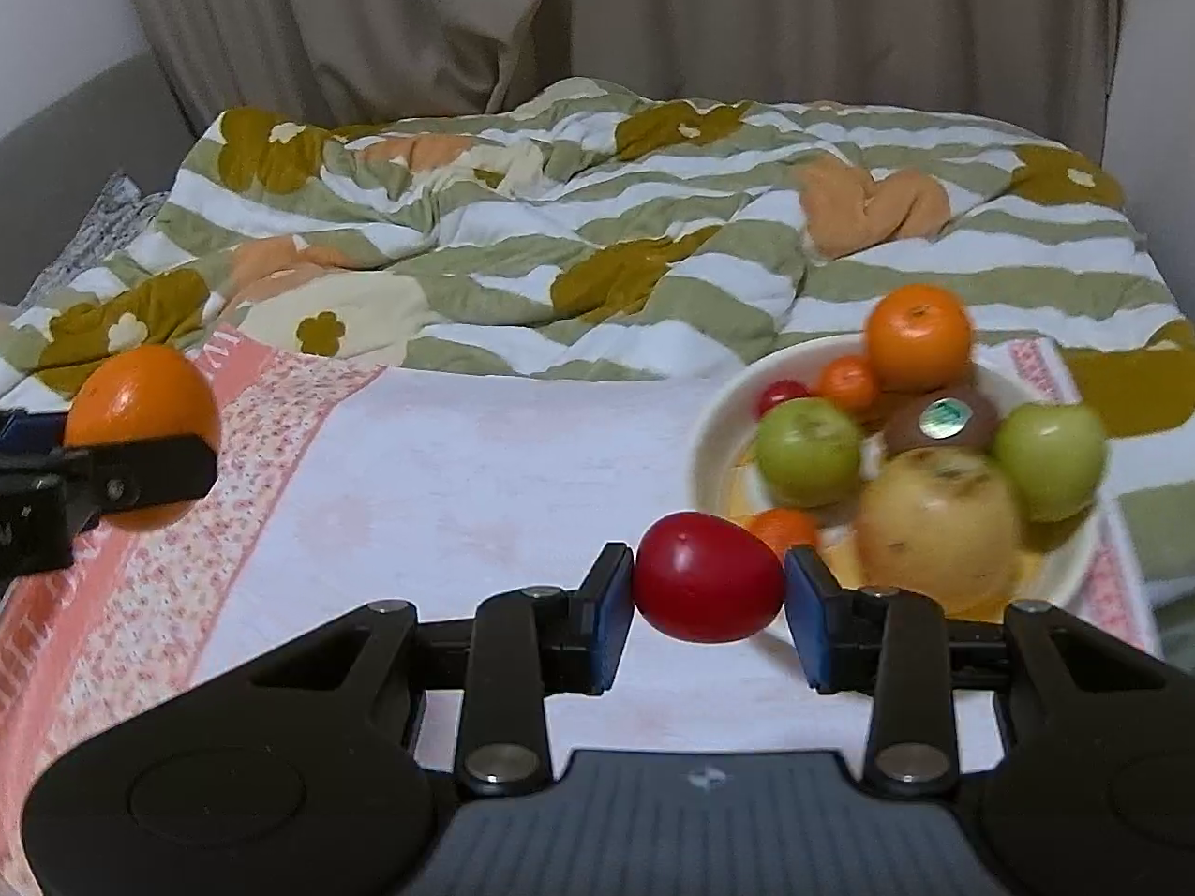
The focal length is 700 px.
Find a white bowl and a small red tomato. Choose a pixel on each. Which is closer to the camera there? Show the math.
White bowl: pixel (723, 433), depth ≈ 35.3 cm
Small red tomato: pixel (707, 581), depth ≈ 13.4 cm
Comparison: 13.4 < 35.3
Answer: small red tomato
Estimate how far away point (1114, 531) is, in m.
0.301
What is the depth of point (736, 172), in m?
1.005
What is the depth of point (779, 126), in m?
1.102
